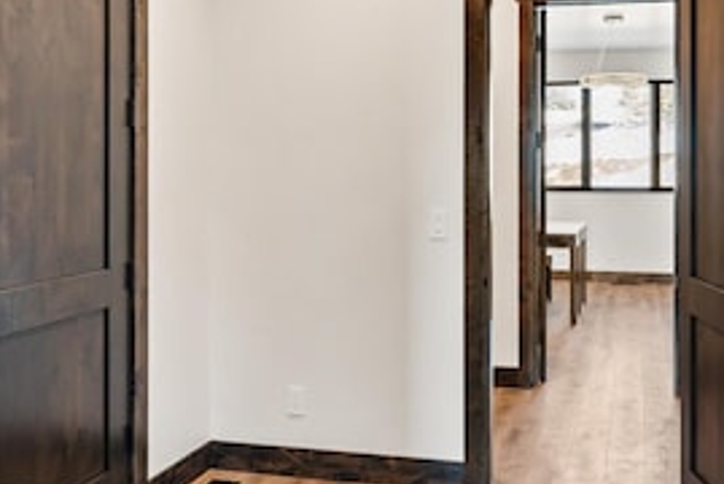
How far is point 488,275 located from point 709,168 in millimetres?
1012

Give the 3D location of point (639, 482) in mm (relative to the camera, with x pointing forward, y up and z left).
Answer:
(3516, -1004, -1172)

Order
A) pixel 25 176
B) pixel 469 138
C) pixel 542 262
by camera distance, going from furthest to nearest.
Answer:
pixel 542 262 > pixel 469 138 > pixel 25 176

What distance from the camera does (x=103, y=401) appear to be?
126 inches

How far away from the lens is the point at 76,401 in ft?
10.1

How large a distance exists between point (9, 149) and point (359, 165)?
53.4 inches

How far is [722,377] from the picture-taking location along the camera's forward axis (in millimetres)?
2726

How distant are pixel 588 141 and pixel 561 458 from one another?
18.4 feet

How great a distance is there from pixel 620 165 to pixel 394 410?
19.6 feet

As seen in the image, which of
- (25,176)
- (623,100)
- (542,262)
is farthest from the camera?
(623,100)

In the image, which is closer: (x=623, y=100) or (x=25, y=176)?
(x=25, y=176)

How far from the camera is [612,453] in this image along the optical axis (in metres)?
3.88

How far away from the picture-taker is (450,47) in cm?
337

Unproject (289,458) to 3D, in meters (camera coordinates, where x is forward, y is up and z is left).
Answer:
(3.77, -0.91, 0.29)

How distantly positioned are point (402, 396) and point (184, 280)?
40.3 inches

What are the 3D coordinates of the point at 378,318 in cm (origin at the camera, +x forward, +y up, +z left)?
(359, -31, -8)

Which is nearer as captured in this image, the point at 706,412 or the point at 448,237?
the point at 706,412

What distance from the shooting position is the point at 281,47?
11.9 ft

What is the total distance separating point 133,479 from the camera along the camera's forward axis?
3364 mm

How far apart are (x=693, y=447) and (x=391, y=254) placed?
54.7 inches

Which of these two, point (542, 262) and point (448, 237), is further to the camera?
point (542, 262)

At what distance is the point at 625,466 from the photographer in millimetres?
3709

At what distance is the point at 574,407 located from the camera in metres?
4.58
